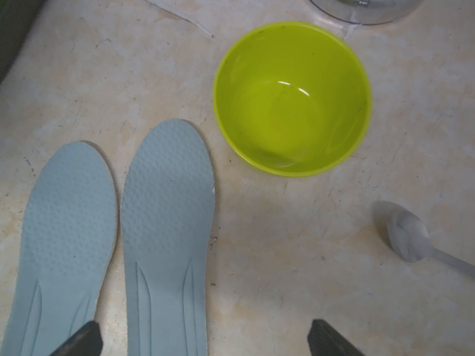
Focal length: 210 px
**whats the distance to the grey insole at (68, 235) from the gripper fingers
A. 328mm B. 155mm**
B. 155mm

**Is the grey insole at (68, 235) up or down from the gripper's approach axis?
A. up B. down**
B. down

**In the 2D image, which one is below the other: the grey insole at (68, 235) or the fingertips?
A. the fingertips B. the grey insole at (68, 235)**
A. the fingertips

